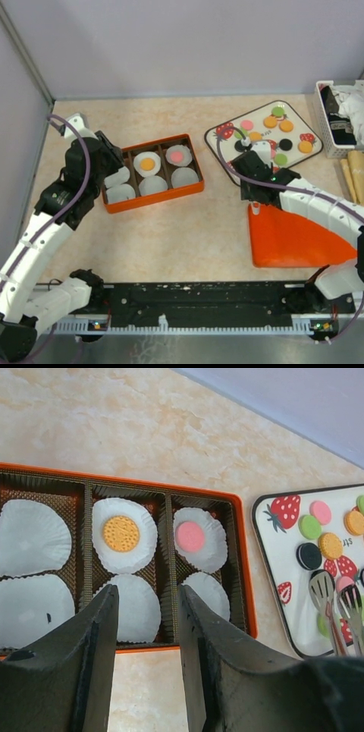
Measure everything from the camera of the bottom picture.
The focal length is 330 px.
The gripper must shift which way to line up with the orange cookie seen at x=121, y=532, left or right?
Left

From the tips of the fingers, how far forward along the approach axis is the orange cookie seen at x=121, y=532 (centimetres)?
20.9 cm

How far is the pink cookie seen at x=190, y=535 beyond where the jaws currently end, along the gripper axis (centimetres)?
23.4 cm

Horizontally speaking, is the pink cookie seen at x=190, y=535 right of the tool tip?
Yes

